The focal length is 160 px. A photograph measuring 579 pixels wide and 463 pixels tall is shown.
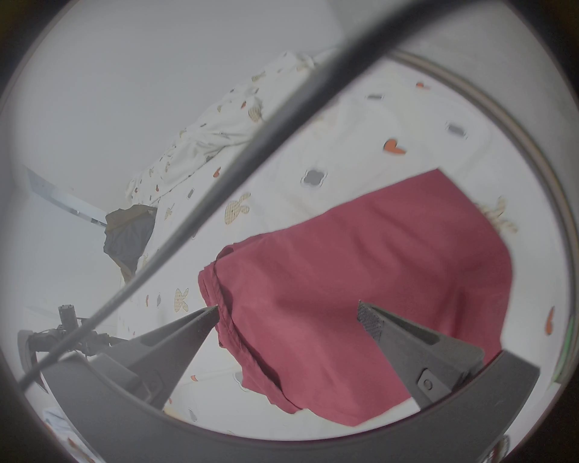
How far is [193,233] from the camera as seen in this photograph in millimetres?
388

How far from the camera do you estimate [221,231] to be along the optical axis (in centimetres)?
32.5

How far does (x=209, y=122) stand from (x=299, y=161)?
637mm

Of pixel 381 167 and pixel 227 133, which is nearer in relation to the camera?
pixel 381 167

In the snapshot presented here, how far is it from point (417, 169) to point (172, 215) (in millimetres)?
724

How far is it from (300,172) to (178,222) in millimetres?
448

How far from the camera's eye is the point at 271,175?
0.31 metres

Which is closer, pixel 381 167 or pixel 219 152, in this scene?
pixel 381 167

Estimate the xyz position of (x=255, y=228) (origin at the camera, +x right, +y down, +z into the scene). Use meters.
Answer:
(-0.060, -0.006, 0.279)

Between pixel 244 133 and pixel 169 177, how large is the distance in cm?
51.2

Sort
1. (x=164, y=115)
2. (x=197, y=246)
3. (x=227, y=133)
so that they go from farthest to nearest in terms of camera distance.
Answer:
1. (x=164, y=115)
2. (x=227, y=133)
3. (x=197, y=246)

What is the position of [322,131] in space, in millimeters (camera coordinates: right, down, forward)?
(71, -211, 291)

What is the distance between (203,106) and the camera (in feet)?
2.38

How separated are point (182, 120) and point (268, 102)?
2.858 ft

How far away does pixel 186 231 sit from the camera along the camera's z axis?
41.1 cm

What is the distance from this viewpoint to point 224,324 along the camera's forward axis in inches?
6.45

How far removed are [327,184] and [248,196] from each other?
0.17m

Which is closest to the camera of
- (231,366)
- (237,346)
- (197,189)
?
(237,346)

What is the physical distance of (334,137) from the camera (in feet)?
0.89

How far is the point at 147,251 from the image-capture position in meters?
0.57

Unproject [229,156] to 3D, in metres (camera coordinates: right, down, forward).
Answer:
(-0.188, -0.237, 0.445)

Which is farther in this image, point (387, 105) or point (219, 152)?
point (219, 152)

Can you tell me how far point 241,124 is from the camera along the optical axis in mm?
379
